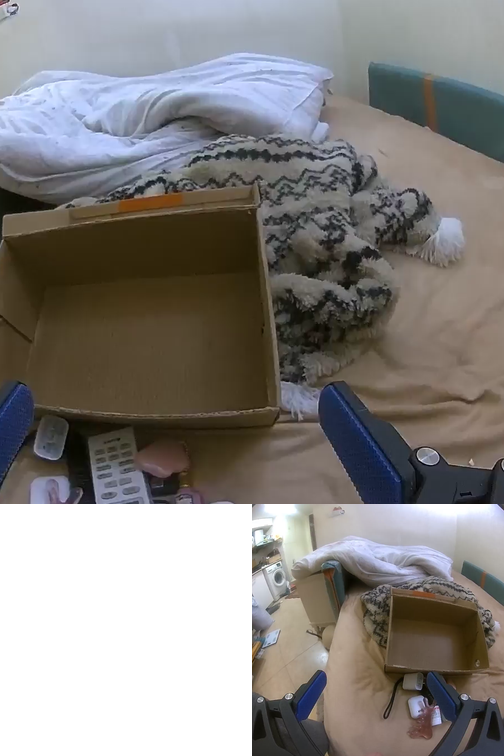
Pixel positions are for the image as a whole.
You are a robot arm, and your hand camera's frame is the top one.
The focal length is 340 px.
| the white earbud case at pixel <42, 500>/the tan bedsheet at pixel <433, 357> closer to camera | white earbud case |
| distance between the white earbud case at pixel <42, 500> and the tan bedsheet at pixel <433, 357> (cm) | 40.4 |
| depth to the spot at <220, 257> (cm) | 36.9 |
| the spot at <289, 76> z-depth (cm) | 113.6 |
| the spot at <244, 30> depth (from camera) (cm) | 153.7 |
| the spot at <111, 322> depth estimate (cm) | 35.6 |
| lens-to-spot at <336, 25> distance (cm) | 161.2 |
